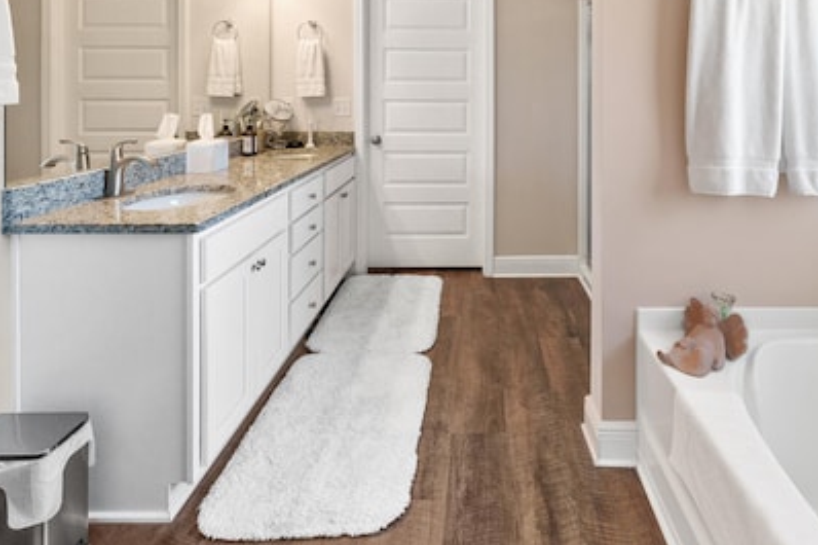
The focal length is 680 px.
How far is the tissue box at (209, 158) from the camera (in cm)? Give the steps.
Opposite edges: (185, 156), (229, 156)
Actual size: about 20.5 cm
Apparent size = 229 - 185 = 44 px
Distance from the camera = focal length * actual size / apparent size = 680 * 20.5 / 44 = 316.8 cm
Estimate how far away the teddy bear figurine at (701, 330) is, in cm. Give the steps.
Opposite edges: (657, 352), (746, 352)
Actual size: about 24.8 cm
Apparent size = 746 - 657 = 89 px
Distance from the camera = focal length * actual size / apparent size = 680 * 24.8 / 89 = 189.5 cm
